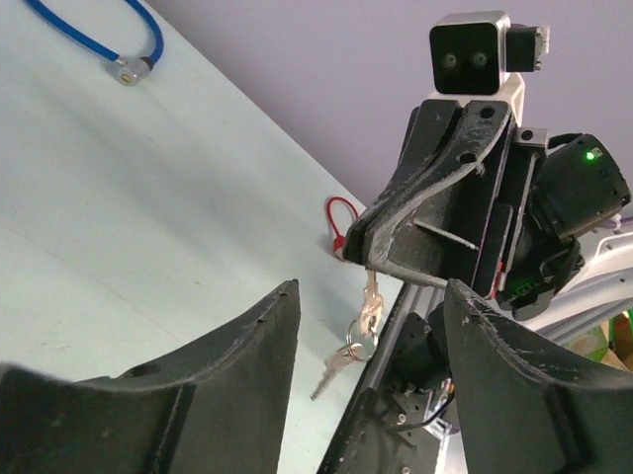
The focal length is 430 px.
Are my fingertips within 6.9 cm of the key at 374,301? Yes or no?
yes
